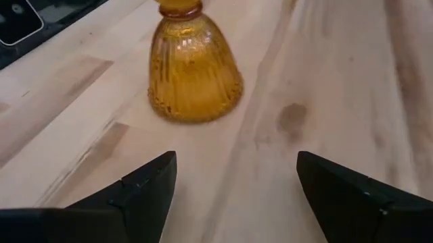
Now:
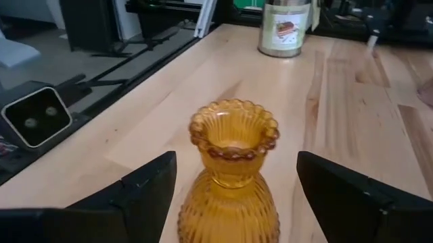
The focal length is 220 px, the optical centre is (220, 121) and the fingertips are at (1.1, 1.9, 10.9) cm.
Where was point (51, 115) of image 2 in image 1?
[19, 14]
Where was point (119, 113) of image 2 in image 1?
[91, 20]
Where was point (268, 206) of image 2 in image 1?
[223, 52]
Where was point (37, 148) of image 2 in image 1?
[13, 47]
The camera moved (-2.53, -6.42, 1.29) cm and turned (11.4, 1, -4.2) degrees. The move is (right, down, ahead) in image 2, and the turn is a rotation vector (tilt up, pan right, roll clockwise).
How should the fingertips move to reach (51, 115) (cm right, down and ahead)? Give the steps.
Same point in image 1: (19, 14)
Lens distortion: small
Corrected for the turn = (19, 14) rotated by (-11.4, -1, 4.2) degrees = (34, 50)
Disparity in y = 50 - 115 = -65 px
Pixels from centre = 50 - 121 = -71 px
Depth = (focal length * move down - pixels from centre * move ahead) / disparity = (220 * (-6.42) - (-71) * 1.29) / (-65) = (-1412.4 - (-91.59)) / (-65) = -1320.81 / (-65) = 20.3 cm
Right of the camera: about -15.8 cm
Down from the camera: about -0.6 cm
From the fingertips = (right, down, depth) - fingertips = (-15.8, -0.6, 20.3) - (1.1, 1.9, 10.9) = (-16.9, -2.5, 9.4) cm
Would closing now pinch that exact spot? no
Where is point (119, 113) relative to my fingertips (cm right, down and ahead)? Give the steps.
Same point in image 1: (91, 20)
Lens distortion: small
Corrected for the turn = (91, 20) rotated by (-11.4, -1, 4.2) degrees = (101, 60)
Disparity in y = 60 - 113 = -53 px
Pixels from centre = 60 - 121 = -61 px
Depth = (focal length * move down - pixels from centre * move ahead) / disparity = (220 * (-6.42) - (-61) * 1.29) / (-53) = (-1412.4 - (-78.69)) / (-53) = -1333.71 / (-53) = 25.2 cm
Right of the camera = (x - centre x) * depth / focal length = (119 - 220) * 25.2 / 220 = -11.6 cm
Down from the camera = (y - centre y) * depth / focal length = (113 - 121) * 25.2 / 220 = -0.9 cm
From the fingertips = (right, down, depth) - fingertips = (-11.6, -0.9, 25.2) - (1.1, 1.9, 10.9) = (-12.7, -2.8, 14.3) cm
Would closing now pinch that exact spot? no
